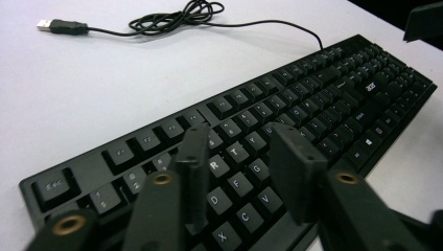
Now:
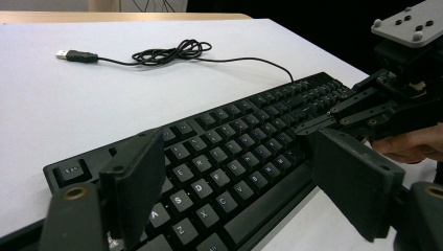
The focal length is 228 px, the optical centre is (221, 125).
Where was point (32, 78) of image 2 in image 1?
[10, 58]
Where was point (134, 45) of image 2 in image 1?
[131, 9]
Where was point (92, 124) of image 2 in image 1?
[84, 116]
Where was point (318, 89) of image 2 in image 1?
[354, 58]
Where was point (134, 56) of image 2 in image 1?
[131, 25]
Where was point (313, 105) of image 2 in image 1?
[350, 79]
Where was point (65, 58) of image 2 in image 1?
[48, 29]
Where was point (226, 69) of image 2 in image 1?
[242, 35]
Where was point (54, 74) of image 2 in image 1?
[37, 52]
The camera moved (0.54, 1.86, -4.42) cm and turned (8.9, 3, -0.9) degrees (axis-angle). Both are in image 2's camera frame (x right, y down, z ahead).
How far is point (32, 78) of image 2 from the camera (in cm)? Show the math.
Match in image 1: (10, 58)
Lens distortion: small
With the camera's turn undone = (10, 58) rotated by (-8.9, -3, 0.9) degrees = (-4, 89)
Disparity in x = -4 - 32 = -36 px
Pixels from centre = -4 - 221 = -225 px
Depth = (focal length * move right - pixels from centre * move ahead) / disparity = (228 * 0.54 - (-225) * (-4.42)) / (-36) = (123.12 - 994.5) / (-36) = -871.38 / (-36) = 24.2 cm
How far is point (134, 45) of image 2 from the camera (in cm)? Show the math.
Match in image 1: (131, 9)
Lens distortion: small
With the camera's turn undone = (131, 9) rotated by (-8.9, -3, 0.9) degrees = (125, 47)
Disparity in x = 125 - 134 = -9 px, too small to triangulate
Depth by eye ~ 35.1 cm
